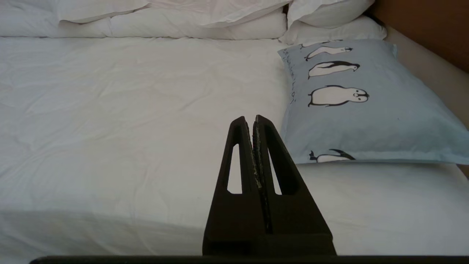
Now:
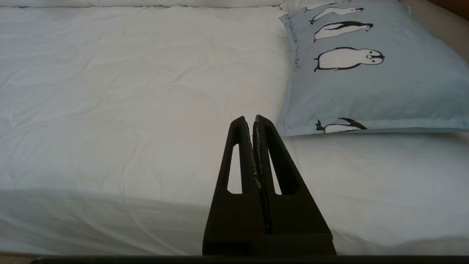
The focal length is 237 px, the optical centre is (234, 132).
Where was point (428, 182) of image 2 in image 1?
[412, 209]
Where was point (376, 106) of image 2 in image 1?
[362, 139]
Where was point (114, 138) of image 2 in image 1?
[126, 163]
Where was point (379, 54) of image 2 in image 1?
[365, 93]
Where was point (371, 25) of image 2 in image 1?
[358, 66]
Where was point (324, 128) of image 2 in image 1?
[316, 158]
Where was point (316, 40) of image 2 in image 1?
[309, 77]
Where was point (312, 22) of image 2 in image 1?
[307, 59]
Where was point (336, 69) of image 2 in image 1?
[327, 105]
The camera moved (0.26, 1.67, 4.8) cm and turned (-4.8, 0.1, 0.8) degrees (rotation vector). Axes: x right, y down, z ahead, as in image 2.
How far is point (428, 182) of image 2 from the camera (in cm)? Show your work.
Same point in image 1: (412, 209)
Lens distortion: small
Without the rotation = (412, 209) rotated by (4.8, -0.1, -0.8) degrees = (408, 185)
Parallax in x = 408 − 428 = -20 px
Pixels from centre = 408 − 234 = 174 px
Depth = (focal length × move right − pixels from centre × move ahead) ÷ parallax = (237 × 0.26 − 174 × 4.8) ÷ (-20) = (61.62 − 835.2) ÷ (-20) = -773.58 ÷ (-20) = 38.7 cm
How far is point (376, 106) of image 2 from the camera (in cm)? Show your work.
Same point in image 1: (362, 139)
Lens distortion: small
Without the rotation = (362, 139) rotated by (4.8, -0.1, -0.8) degrees = (362, 117)
Parallax in x = 362 − 376 = -14 px
Pixels from centre = 362 − 234 = 128 px
Depth = (focal length × move right − pixels from centre × move ahead) ÷ parallax = (237 × 0.26 − 128 × 4.8) ÷ (-14) = (61.62 − 614.4) ÷ (-14) = -552.78 ÷ (-14) = 39.5 cm
